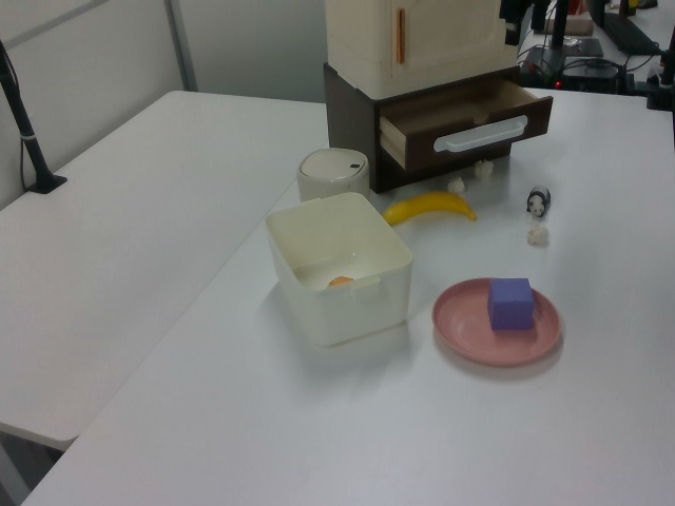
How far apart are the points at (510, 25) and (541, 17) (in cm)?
10.1
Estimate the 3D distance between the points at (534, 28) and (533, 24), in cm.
0.7
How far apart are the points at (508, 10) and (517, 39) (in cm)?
4.7
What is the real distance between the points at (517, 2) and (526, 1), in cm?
3.1
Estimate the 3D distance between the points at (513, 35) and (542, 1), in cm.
10.5
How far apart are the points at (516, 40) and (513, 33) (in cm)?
1.5
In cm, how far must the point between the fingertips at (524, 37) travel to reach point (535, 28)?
4.4
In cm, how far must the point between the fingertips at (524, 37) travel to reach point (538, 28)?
4.4
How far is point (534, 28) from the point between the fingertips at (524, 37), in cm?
4.4
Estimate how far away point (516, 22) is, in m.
0.996
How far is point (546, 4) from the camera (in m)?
1.049
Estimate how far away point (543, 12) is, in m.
1.058
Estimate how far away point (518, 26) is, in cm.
100.1
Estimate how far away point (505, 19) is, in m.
0.985
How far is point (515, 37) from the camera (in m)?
1.013
